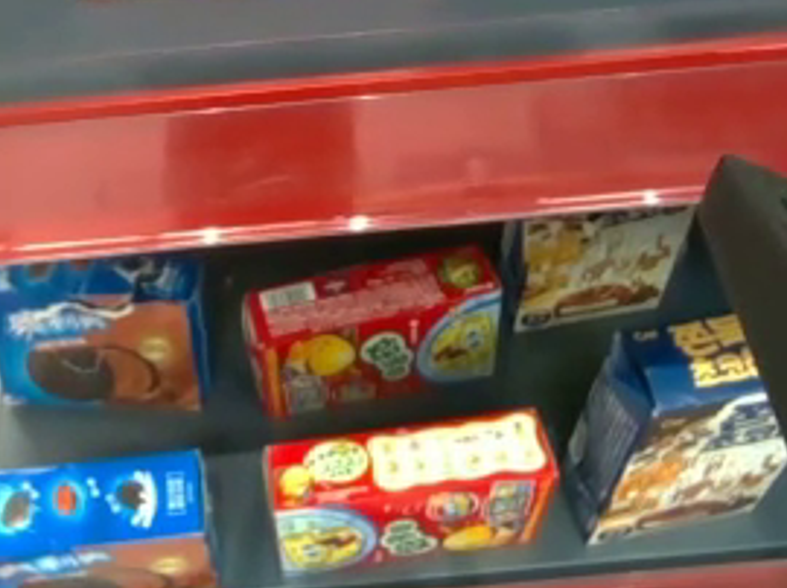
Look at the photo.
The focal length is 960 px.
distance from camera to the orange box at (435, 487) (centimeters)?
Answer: 47.4
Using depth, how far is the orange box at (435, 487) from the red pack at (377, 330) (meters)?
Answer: 0.114
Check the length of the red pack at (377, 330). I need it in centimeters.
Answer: 14.9
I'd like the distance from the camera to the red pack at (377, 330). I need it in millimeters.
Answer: 563
